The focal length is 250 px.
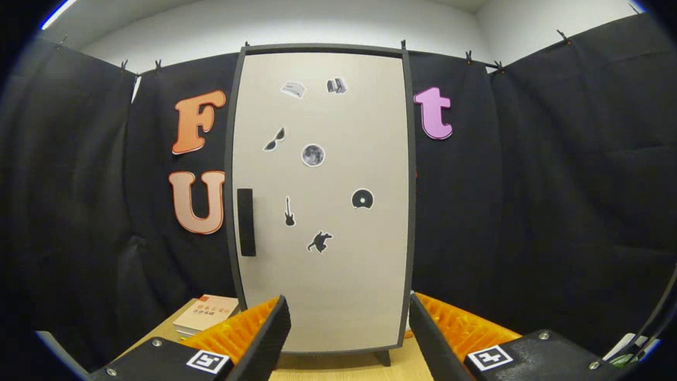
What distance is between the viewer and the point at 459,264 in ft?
3.320

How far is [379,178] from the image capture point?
19.32 inches

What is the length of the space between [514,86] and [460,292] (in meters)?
1.170

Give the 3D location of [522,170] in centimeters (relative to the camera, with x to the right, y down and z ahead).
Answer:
(83.2, -10.7, 93.0)

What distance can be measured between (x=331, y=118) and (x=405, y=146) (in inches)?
6.37

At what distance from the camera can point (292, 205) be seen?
0.479 m

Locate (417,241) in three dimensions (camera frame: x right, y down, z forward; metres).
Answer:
(0.330, 0.244, 1.009)

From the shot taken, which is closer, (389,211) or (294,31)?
(389,211)

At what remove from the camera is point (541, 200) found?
2.663 feet

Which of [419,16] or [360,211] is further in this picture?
[419,16]

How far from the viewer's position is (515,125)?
941 millimetres

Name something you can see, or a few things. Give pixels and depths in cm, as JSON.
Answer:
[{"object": "dark vertical handle", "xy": [245, 221], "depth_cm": 44.7}, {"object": "book", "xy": [205, 311], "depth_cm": 63.7}, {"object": "shoe cabinet", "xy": [321, 200], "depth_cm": 48.3}]

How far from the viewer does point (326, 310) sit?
0.492 metres

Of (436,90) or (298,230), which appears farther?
(436,90)

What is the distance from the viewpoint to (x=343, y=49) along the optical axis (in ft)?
1.572

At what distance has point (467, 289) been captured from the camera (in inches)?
39.72

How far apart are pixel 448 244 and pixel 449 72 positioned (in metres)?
0.942

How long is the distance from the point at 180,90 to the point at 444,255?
5.049ft
